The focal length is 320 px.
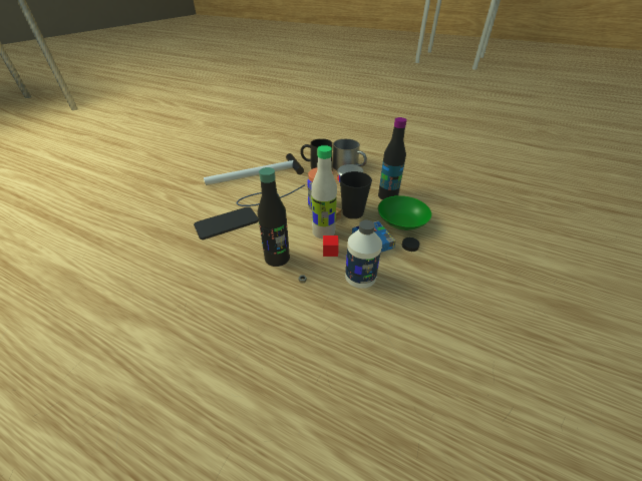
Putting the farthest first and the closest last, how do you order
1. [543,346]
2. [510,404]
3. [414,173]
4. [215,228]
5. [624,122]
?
[624,122]
[414,173]
[215,228]
[543,346]
[510,404]

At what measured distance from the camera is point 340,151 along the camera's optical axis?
103.4cm

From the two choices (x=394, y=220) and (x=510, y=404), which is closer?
(x=510, y=404)

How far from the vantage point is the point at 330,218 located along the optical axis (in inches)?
30.78

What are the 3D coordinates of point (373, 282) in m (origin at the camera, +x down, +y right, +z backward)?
(0.091, 0.115, -0.699)

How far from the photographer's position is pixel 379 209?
33.94 inches

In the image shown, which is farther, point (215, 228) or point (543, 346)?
point (215, 228)

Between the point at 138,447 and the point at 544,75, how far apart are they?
2.61m

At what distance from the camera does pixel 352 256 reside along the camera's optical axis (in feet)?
2.12

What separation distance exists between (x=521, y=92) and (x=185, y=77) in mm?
1920

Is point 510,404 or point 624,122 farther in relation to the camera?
point 624,122

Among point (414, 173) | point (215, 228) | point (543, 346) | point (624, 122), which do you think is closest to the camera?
point (543, 346)

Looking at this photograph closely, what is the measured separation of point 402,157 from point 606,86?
1820mm

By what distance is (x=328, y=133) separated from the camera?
4.315 ft

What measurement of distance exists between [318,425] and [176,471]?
20.6 centimetres

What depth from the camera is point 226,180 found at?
1020 mm

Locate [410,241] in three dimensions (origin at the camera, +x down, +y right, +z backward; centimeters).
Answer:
(0.1, 22.3, -79.6)

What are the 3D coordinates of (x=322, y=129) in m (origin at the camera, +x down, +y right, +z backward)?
(-0.465, 0.006, -1.346)

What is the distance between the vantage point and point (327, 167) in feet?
2.31

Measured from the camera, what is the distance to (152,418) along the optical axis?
0.50 m

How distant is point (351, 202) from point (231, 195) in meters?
0.38

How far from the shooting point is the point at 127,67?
2.11 metres

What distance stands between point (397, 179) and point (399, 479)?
0.69 meters
